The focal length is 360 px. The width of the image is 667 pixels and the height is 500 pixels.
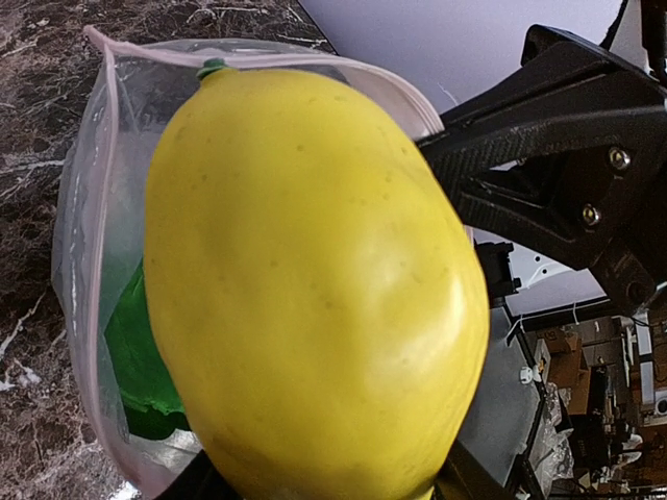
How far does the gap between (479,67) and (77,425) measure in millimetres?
707

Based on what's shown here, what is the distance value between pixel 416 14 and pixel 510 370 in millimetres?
722

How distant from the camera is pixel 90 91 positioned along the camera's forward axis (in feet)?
0.952

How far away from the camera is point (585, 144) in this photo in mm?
71

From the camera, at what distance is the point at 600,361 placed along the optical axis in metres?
3.160

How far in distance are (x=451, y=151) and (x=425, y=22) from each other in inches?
23.29

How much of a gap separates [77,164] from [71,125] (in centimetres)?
5.4

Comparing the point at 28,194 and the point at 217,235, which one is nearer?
the point at 217,235

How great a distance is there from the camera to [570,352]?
2.660m

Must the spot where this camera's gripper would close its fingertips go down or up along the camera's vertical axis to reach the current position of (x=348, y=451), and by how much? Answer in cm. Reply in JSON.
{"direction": "up", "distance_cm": 2.4}

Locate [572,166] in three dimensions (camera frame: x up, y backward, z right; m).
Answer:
(0.027, -0.091, 0.078)

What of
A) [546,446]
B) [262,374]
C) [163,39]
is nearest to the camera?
[262,374]

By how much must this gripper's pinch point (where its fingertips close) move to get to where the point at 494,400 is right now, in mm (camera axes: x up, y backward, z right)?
(-234, -503, 325)

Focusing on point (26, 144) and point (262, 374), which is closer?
point (262, 374)

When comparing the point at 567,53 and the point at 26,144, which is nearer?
the point at 567,53

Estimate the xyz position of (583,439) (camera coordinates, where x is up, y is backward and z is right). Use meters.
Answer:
(-1.797, -2.465, 2.475)

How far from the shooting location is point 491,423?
57.1cm

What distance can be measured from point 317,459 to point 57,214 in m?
0.313

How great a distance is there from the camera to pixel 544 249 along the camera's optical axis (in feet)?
0.330

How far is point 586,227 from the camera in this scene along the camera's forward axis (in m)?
0.093

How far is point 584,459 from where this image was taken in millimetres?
2547

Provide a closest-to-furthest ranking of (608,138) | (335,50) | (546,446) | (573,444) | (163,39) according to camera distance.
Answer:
(608,138) → (163,39) → (335,50) → (546,446) → (573,444)

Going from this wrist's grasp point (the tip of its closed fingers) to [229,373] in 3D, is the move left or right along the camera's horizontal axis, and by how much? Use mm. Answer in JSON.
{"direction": "left", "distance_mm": 16}

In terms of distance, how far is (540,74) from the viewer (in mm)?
79

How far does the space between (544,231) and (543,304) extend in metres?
0.693

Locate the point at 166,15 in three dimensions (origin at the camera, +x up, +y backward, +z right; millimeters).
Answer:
(312, -369, -209)

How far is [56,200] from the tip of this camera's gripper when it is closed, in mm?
304
